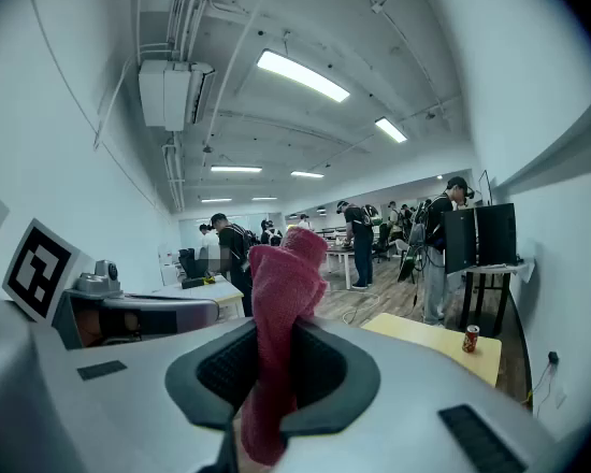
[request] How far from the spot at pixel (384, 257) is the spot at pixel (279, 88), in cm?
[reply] 484.8 centimetres
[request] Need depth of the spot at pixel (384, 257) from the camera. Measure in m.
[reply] 4.586 metres
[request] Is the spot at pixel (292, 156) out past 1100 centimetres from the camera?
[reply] No
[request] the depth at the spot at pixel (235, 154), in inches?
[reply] 156.4 inches
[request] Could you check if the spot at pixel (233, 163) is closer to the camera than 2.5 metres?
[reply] No
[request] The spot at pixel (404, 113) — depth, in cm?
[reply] 245.6 centimetres
